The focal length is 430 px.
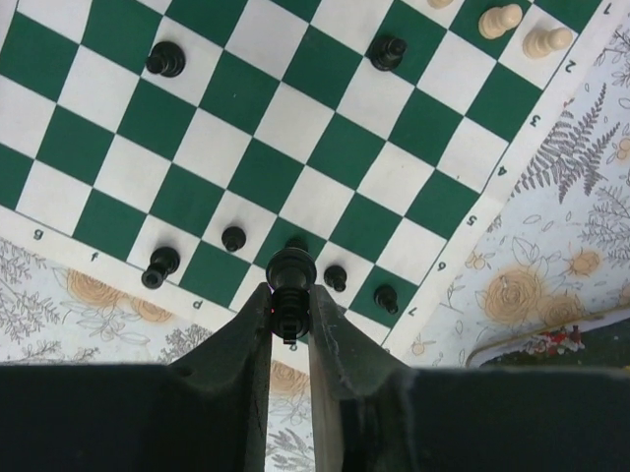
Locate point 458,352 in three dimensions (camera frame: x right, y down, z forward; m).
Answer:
(0.106, 0.087, 0.320)

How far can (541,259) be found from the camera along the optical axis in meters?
0.307

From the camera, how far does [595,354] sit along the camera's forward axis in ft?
0.937

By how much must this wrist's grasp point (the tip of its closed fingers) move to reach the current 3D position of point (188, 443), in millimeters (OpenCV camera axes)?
(-5, 1, -106)

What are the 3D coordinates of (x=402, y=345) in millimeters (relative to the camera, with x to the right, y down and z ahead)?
(63, 80, 312)

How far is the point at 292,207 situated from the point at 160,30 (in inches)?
5.08

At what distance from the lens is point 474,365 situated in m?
0.311

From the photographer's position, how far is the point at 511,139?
0.919ft

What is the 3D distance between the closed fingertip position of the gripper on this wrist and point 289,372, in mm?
179

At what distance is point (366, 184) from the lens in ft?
0.908

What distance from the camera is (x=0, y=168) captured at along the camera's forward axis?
0.819 ft

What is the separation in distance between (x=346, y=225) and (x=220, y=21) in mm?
145

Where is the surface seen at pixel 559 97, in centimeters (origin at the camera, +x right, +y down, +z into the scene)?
(15.5, -8.8, 27.7)

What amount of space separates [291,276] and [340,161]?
13.3 centimetres

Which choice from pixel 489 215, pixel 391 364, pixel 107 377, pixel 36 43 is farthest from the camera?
pixel 489 215

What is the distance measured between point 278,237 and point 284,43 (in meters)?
0.118

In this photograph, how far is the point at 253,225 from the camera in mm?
276

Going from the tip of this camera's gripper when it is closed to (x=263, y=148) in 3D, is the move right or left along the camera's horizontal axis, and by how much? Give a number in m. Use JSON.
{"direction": "left", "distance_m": 0.024}

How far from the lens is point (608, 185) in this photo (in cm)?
29.8

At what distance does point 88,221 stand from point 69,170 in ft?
0.109

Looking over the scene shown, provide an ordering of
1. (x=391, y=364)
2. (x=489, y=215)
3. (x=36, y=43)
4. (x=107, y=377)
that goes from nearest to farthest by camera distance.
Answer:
(x=107, y=377)
(x=391, y=364)
(x=36, y=43)
(x=489, y=215)

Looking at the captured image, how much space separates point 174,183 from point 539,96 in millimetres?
237

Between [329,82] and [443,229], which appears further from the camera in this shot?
[443,229]

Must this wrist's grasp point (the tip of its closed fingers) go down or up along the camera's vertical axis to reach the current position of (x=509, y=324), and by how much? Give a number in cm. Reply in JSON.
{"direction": "down", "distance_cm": 4.6}

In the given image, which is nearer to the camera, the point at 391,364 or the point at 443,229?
the point at 391,364

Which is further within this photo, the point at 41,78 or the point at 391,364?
the point at 41,78

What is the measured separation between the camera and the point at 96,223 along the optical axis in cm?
26.5
